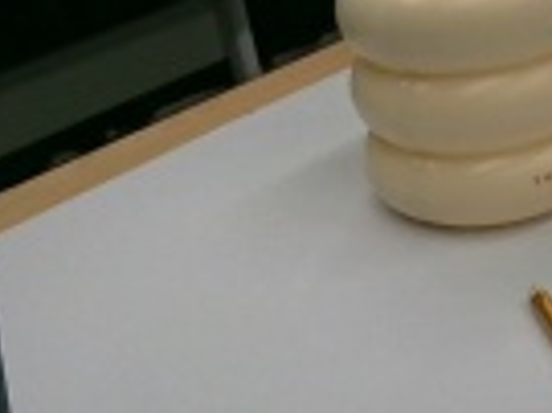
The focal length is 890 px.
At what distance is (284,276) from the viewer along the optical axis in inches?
14.15

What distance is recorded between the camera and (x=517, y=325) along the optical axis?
297 mm

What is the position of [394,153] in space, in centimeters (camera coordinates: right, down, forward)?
(4.8, -2.1, 35.7)

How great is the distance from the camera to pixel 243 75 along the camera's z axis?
6.698 feet

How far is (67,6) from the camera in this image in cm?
190.3

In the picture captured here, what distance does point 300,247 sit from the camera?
377 mm

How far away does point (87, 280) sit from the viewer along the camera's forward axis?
39.4 cm

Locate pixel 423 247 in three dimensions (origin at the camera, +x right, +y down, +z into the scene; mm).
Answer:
(60, 17, 355)

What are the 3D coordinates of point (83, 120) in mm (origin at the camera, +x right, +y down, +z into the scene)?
(-427, -187, 2085)

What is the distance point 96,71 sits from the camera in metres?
1.95

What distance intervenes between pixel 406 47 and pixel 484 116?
0.124 feet

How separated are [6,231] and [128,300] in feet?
0.40

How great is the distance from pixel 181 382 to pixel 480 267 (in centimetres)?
11.9

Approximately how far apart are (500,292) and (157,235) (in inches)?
6.71

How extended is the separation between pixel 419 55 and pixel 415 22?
11mm

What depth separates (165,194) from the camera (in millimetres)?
459

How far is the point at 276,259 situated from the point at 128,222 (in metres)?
0.10

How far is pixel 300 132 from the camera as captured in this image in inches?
19.34
